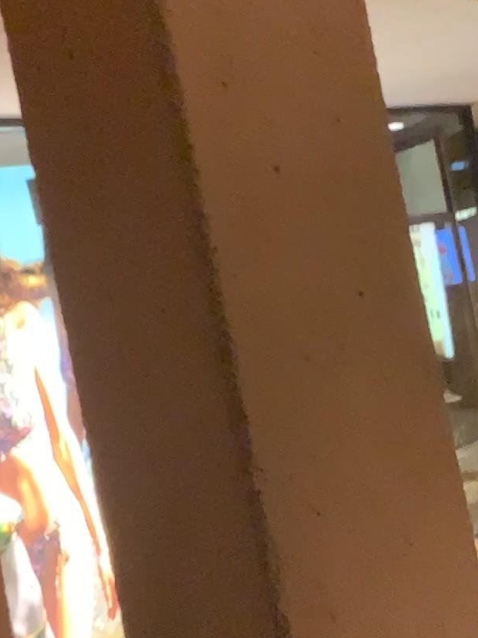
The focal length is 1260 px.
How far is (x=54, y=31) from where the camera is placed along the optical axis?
1.82 meters

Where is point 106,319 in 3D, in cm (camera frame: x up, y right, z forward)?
(0, -20, 188)

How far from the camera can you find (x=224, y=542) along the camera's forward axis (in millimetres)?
1836

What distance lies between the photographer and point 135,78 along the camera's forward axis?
179cm

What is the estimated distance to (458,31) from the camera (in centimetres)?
402

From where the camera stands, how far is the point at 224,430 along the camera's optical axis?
1812 millimetres

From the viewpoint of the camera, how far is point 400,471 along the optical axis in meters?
2.19

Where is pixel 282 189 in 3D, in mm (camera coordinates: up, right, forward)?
(206, 70, 1995)

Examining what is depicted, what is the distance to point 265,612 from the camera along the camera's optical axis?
1815 mm

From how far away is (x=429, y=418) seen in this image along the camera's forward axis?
2307 mm

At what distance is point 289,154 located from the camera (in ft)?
6.66
